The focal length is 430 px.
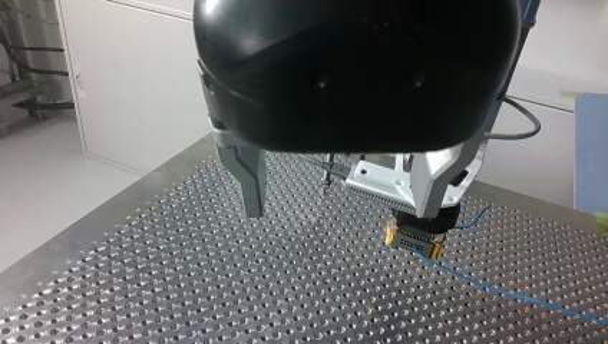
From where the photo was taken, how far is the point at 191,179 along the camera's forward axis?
0.694m

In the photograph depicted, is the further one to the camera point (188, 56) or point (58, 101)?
point (58, 101)

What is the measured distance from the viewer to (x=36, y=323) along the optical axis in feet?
1.457

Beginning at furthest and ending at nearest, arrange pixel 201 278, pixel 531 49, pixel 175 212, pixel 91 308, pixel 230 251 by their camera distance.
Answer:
pixel 531 49, pixel 175 212, pixel 230 251, pixel 201 278, pixel 91 308

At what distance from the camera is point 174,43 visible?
1478 millimetres

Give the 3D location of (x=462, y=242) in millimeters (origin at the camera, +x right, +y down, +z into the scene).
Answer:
(227, 85, 647)

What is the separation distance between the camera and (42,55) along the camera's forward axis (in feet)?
6.692

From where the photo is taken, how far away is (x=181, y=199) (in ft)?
2.120

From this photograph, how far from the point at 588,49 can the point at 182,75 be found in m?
1.257

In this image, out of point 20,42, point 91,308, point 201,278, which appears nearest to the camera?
point 91,308

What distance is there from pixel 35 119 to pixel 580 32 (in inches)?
91.47

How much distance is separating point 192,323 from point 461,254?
0.379 meters

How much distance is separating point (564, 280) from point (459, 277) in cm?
15.4

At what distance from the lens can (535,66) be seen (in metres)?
1.275

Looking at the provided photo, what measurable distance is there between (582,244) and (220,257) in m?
0.556

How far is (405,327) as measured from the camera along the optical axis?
0.501 m

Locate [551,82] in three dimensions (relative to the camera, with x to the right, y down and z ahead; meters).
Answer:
(0.709, -0.302, 1.279)

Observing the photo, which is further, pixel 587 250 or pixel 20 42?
pixel 20 42

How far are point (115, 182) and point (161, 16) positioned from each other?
0.744 metres

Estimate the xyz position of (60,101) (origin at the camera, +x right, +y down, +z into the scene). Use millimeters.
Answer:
(-1232, -421, 2175)

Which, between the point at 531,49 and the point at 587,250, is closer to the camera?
the point at 587,250

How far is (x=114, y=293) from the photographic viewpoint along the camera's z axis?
0.489 m

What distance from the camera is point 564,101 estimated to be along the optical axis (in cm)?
129.0
